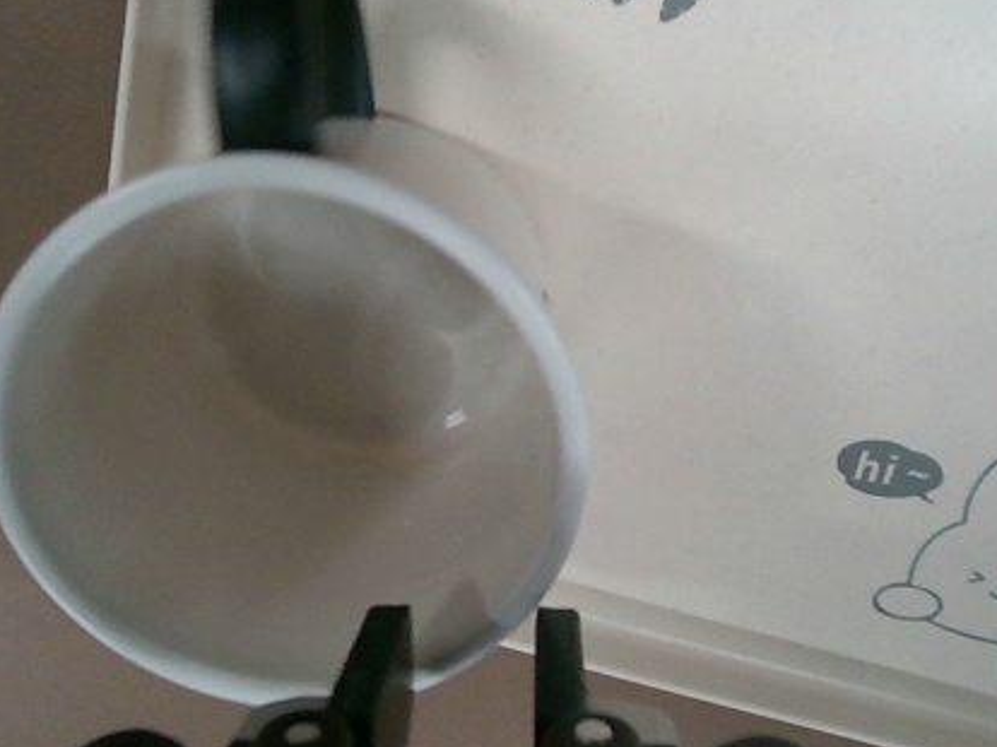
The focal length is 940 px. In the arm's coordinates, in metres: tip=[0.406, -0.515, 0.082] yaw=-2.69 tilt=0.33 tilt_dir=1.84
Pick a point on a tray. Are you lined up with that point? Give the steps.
Tray: at (875, 90)
Spot straight below the gripper: (470, 689)
Error right in the image ≈ 0.083 m
Error up in the image ≈ 0.091 m
Image right, in the arm's axes = (cos(yaw), sin(yaw)) = (cos(-2.69), sin(-2.69)) = (-0.900, -0.436)
Image up, in the arm's axes = (-sin(yaw), cos(yaw)) = (0.436, -0.900)
Move = error right · image right + error up · image up = 0.083 · (-0.900, -0.436) + 0.091 · (0.436, -0.900) = (-0.035, -0.118) m
New position = tip + move = (0.406, -0.515) + (-0.035, -0.118) = (0.371, -0.633) m
Length of the move = √((-0.035)² + (-0.118)²) = 0.123 m
Lined up (within 0.02 m)? 0.123 ≥ 0.02, so no
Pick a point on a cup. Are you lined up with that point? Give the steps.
Cup: at (282, 406)
Spot straight below the gripper: (470, 689)
Error right in the image ≈ -0.053 m
Error up in the image ≈ 0.018 m
Image right, in the arm's axes = (cos(yaw), sin(yaw)) = (cos(-2.69), sin(-2.69)) = (-0.900, -0.436)
Image up, in the arm's axes = (-sin(yaw), cos(yaw)) = (0.436, -0.900)
Move = error right · image right + error up · image up = -0.053 · (-0.900, -0.436) + 0.018 · (0.436, -0.900) = (0.056, 0.007) m
New position = tip + move = (0.406, -0.515) + (0.056, 0.007) = (0.462, -0.508) m
Length of the move = √(0.056² + 0.007²) = 0.056 m
Lined up (within 0.02 m)? 0.056 ≥ 0.02, so no
